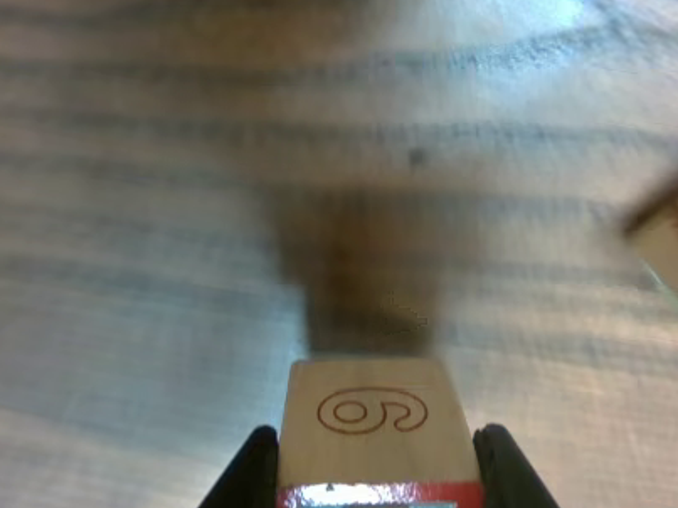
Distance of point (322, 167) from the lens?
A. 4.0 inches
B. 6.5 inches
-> A.
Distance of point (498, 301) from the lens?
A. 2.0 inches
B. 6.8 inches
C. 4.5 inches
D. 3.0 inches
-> C.
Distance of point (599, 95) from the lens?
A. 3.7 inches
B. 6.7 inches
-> A.
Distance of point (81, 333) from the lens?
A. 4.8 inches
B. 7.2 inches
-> A.
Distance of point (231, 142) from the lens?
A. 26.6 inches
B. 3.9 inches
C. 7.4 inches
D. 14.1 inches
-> B.
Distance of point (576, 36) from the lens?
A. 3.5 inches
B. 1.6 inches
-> A.
